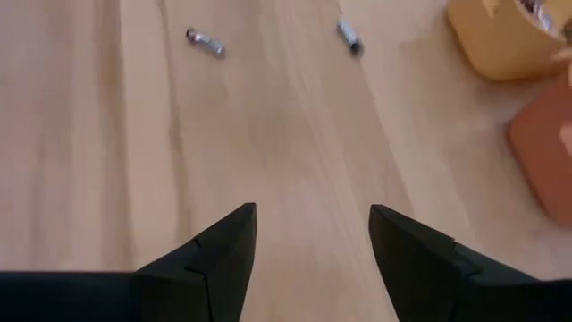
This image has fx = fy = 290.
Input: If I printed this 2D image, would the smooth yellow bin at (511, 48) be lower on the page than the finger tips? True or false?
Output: False.
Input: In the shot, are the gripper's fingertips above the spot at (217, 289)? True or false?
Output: True.
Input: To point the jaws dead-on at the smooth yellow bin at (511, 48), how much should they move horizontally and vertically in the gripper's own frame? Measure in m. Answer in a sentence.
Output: The sideways and vertical offset from the gripper's axis to the smooth yellow bin at (511, 48) is 0.181 m right and 0.060 m up.
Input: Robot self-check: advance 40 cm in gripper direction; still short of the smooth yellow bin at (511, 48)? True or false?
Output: False.
